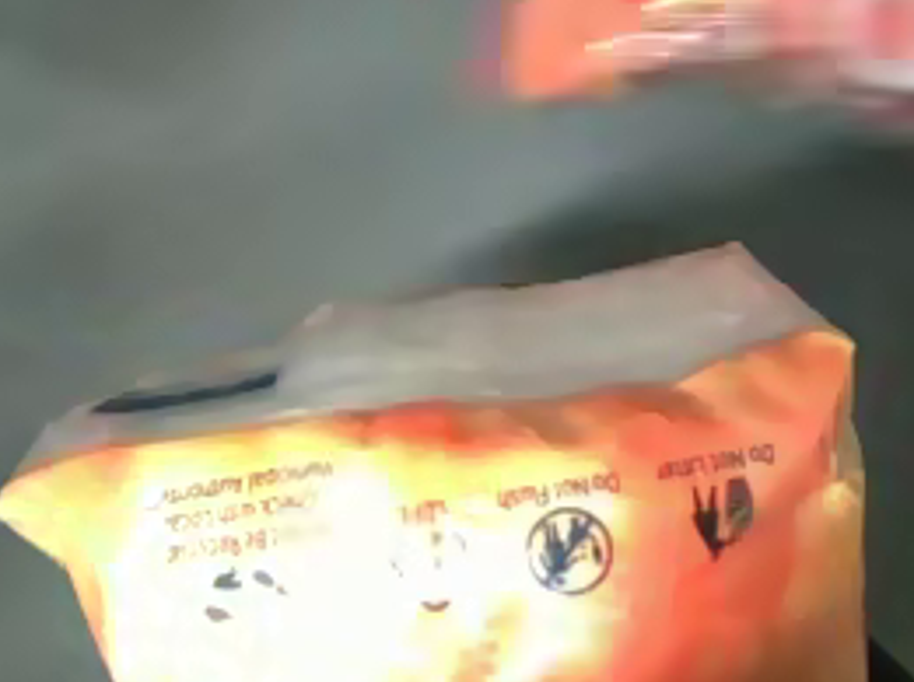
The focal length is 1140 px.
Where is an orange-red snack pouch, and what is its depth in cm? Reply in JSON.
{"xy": [457, 550], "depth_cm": 6.3}
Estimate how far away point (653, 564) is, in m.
0.062
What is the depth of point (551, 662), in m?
0.063
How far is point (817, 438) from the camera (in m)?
0.065
